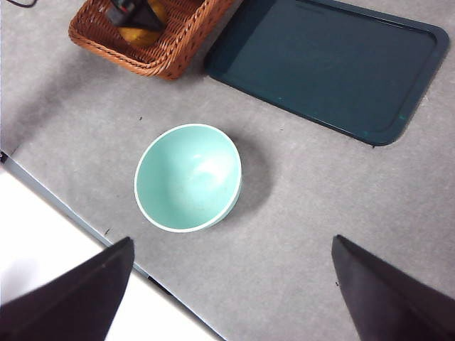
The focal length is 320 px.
If we only count the gripper's forward direction, how far is the bowl at (188, 178) from the fingertips, in meters?
Answer: 0.261 metres
how much to move the arm left or right and up or down so it lines up with the plate at (330, 67)
Use meters.
Answer: 0.119 metres to the right, 0.046 metres up
Left or right of the gripper: the bowl at (188, 178)?
Answer: Left
After a 0.2 metres push forward along its pointing axis, is the end effector still shy of the plate at (330, 67)?
Answer: Yes
